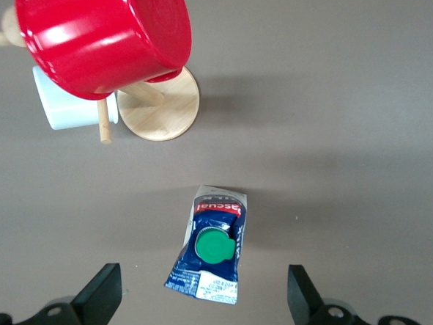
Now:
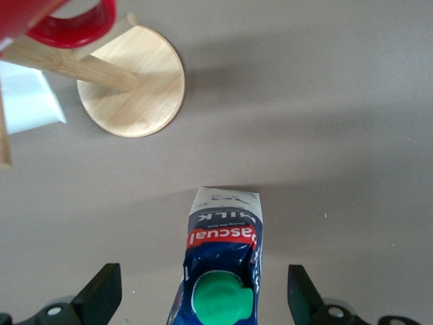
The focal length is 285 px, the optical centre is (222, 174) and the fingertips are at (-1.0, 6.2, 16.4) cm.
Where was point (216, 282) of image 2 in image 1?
[212, 232]
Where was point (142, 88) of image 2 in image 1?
[166, 104]
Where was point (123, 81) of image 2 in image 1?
[155, 98]
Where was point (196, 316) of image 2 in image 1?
[197, 254]
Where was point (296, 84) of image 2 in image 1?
[282, 114]
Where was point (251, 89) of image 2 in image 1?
[248, 114]
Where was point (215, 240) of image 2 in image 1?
[214, 209]
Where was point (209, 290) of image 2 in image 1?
[207, 237]
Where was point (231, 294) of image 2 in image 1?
[221, 242]
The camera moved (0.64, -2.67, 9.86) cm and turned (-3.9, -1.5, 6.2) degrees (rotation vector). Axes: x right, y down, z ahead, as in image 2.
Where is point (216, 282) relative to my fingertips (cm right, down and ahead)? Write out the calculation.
In image 1: (212, 232)
Lens distortion: small
With the camera's turn undone = (212, 232) rotated by (3.9, 1.5, -6.2) degrees = (225, 212)
Parallax in y = 212 - 282 = -70 px
Pixels from centre = 212 - 174 = 38 px
Depth = (focal length * move down - pixels from centre * move ahead) / parallax = (285 * (-2.67) - 38 * 9.86) / (-70) = (-760.95 - 374.68) / (-70) = -1135.63 / (-70) = 16.2 cm
Right of the camera = (x - centre x) * depth / focal length = (216 - 222) * 16.2 / 285 = -0.3 cm
Down from the camera = (y - centre y) * depth / focal length = (282 - 174) * 16.2 / 285 = 6.1 cm
Offset = (right, down, depth) - fingertips = (-0.3, 6.1, 16.2) - (-1.0, 6.2, 16.4) = (0.7, -0.1, -0.2) cm
Is that point where the fingertips would close? yes
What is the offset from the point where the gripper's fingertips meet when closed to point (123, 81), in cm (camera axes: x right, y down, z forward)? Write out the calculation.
In image 1: (155, 98)
Lens distortion: small
With the camera's turn undone = (155, 98) rotated by (3.9, 1.5, -6.2) degrees = (153, 85)
Parallax in x = 153 - 123 = 30 px
Pixels from centre = 153 - 222 = -69 px
Depth = (focal length * move right - pixels from centre * move ahead) / parallax = (285 * 0.64 - (-69) * 9.86) / 30 = (182.4 - (-680.34)) / 30 = 862.74 / 30 = 28.8 cm
Right of the camera = (x - centre x) * depth / focal length = (123 - 222) * 28.8 / 285 = -10.0 cm
Down from the camera = (y - centre y) * depth / focal length = (81 - 174) * 28.8 / 285 = -9.4 cm
Offset = (right, down, depth) - fingertips = (-10.0, -9.4, 28.8) - (-1.0, 6.2, 16.4) = (-9.0, -15.6, 12.4) cm
Is that point where the fingertips would close? no
